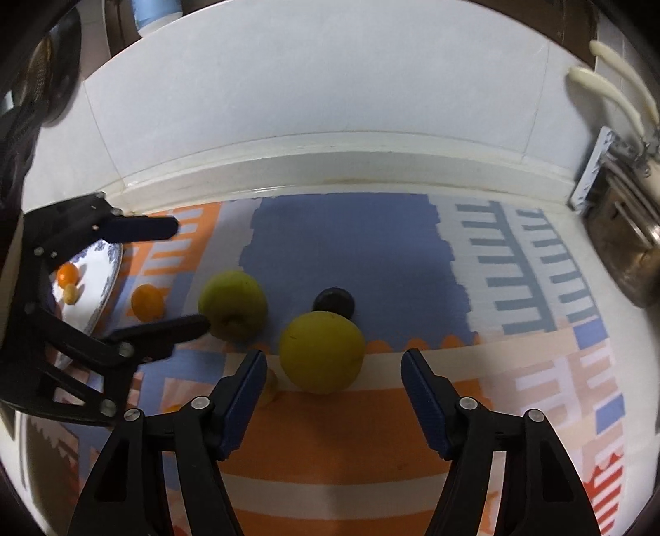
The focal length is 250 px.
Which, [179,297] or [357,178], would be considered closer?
[179,297]

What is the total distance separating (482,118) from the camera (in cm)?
21.5

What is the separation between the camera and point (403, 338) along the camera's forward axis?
171 millimetres

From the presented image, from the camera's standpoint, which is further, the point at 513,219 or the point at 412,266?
the point at 513,219

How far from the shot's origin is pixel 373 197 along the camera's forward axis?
261mm

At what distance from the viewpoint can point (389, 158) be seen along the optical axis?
0.845ft

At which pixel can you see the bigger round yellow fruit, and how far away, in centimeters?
(323,351), 12.5 centimeters

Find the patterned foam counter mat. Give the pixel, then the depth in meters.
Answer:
(371, 412), 0.142 meters

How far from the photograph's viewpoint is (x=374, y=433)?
13.4cm

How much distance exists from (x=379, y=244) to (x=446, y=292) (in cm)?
7.3

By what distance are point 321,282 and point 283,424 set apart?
0.11m

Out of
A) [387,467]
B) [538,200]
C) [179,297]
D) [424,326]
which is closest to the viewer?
[387,467]

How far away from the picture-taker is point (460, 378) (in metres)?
0.15

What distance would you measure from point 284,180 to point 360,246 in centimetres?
13.5

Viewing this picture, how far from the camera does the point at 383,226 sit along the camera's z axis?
0.24 m

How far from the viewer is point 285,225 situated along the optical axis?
0.797 feet

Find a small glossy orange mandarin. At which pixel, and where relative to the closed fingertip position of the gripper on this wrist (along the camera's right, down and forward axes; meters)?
[147,302], offset (-0.157, -0.021, 0.042)

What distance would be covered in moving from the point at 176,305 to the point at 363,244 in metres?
0.18

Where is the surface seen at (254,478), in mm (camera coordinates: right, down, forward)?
(-49, 119, 117)

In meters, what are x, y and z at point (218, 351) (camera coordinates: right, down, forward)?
(-0.085, 0.050, 0.169)
